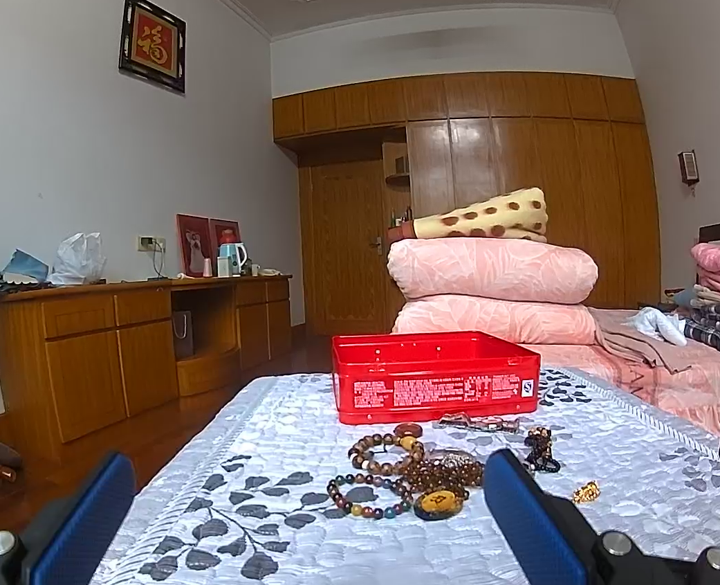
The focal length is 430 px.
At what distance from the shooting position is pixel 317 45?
13.194ft

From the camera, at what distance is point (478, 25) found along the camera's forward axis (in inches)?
140.40

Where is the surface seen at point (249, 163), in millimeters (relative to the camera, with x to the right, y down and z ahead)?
(-983, -1196, 3692)

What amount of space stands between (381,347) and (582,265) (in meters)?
0.82

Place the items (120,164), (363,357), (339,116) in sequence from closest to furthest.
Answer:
1. (363,357)
2. (120,164)
3. (339,116)

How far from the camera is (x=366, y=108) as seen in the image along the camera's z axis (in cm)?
389.9

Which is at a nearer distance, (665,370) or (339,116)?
(665,370)

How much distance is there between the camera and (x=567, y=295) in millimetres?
1191

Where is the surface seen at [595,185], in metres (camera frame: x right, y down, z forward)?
(2.144, -1.004, 3.351)

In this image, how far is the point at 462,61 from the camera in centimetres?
364.3

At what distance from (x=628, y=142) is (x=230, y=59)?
370.5cm

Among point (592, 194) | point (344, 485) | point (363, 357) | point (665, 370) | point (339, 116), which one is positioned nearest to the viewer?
point (344, 485)

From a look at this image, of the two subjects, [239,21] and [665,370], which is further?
[239,21]

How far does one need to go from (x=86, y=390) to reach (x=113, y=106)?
1.74 meters

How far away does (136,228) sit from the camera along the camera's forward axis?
2338mm

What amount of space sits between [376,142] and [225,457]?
4304 mm

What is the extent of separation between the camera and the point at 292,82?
13.499 ft

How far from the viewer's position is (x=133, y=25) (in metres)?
2.18

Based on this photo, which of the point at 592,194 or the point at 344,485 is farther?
the point at 592,194

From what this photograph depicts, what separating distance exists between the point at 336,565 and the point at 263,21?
15.680 feet

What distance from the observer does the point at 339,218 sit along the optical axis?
4.58 m

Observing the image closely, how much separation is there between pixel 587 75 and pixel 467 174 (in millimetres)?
1670

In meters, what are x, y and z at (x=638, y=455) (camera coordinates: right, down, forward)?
(0.271, 0.144, 0.321)
